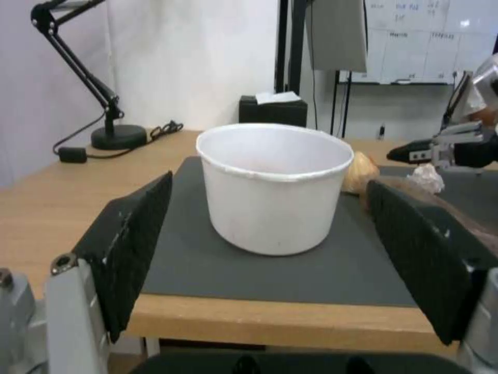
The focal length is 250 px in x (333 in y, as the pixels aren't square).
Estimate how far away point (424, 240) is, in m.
0.087
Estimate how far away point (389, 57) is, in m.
2.698
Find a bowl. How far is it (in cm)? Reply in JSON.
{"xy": [275, 187], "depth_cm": 27.9}
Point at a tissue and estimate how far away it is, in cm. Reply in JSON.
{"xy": [426, 178], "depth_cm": 49.3}
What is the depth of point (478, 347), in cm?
7.1
